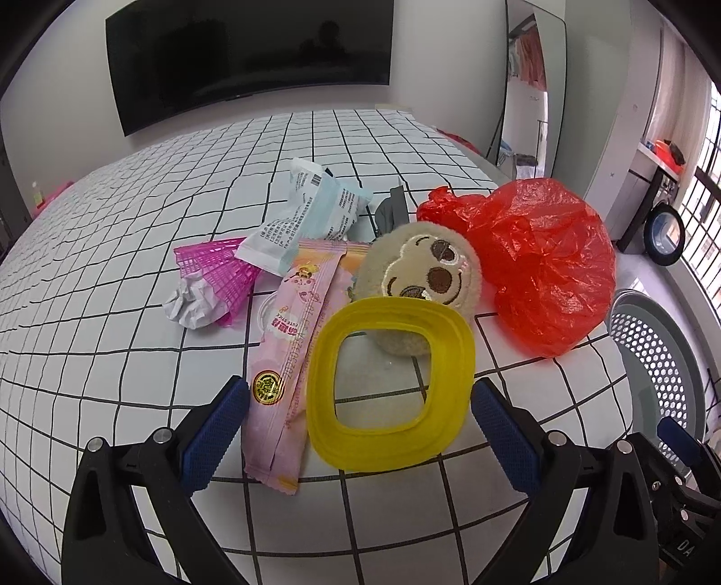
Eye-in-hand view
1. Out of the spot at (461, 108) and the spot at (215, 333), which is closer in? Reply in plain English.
The spot at (461, 108) and the spot at (215, 333) differ in depth, and the closer of them is the spot at (215, 333).
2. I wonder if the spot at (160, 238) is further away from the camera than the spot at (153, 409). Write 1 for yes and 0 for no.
1
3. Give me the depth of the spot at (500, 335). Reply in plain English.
Looking through the camera, the spot at (500, 335) is about 15.6 cm away.
